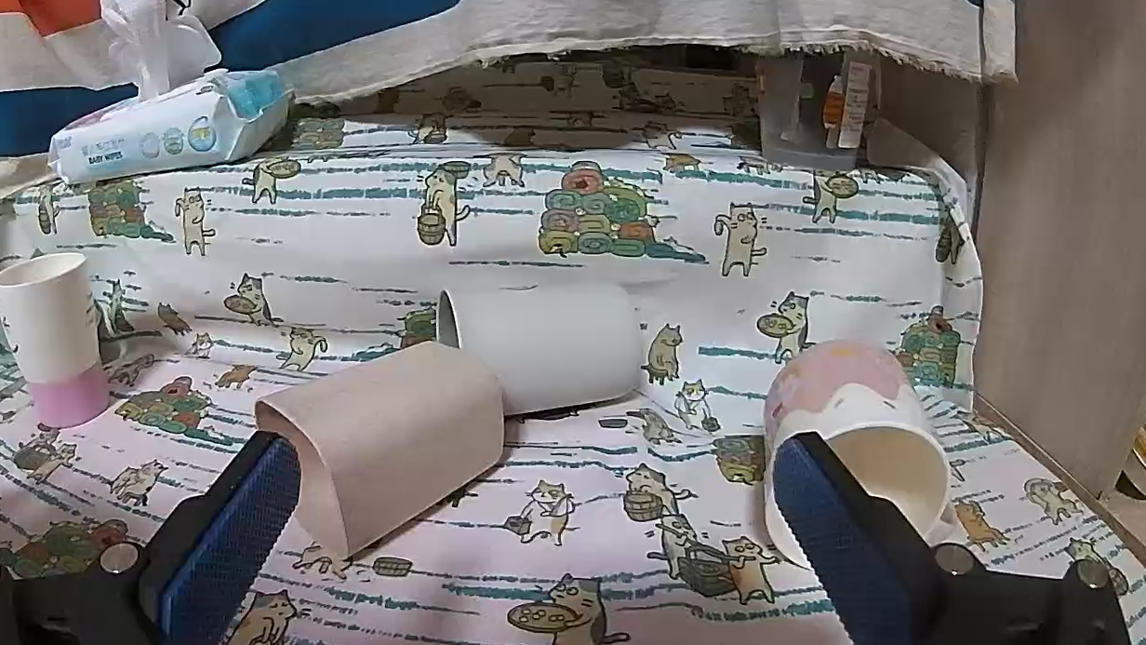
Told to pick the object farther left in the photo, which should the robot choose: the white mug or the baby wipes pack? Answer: The baby wipes pack
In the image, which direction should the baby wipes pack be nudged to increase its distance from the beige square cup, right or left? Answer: Left
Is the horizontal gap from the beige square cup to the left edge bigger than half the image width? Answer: No
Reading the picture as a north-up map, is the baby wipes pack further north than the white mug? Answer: Yes
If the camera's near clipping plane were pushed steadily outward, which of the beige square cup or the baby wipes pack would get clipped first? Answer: The beige square cup
